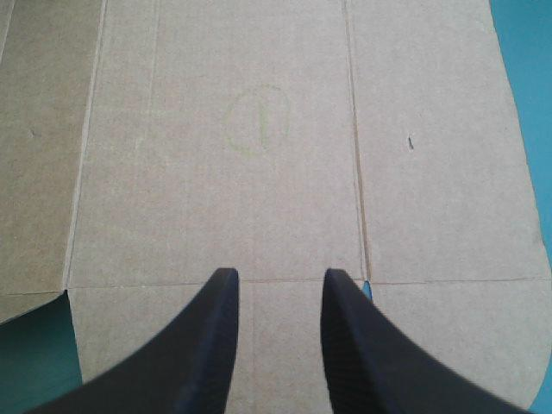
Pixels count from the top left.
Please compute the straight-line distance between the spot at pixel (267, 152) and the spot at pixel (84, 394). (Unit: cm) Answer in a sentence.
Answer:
The distance separating the spot at pixel (267, 152) and the spot at pixel (84, 394) is roughly 23.2 cm.
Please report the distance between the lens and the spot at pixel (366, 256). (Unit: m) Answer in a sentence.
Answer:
The distance from the camera to the spot at pixel (366, 256) is 0.257 m.
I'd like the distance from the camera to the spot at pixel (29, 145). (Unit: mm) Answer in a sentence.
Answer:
From the lens, the spot at pixel (29, 145) is about 310 mm away.
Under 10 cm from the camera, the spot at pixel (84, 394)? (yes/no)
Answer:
yes
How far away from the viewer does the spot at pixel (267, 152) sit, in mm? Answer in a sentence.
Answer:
In camera coordinates, the spot at pixel (267, 152) has a depth of 287 mm.
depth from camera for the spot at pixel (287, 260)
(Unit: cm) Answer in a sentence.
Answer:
The range from the camera to the spot at pixel (287, 260) is 26.1 cm.
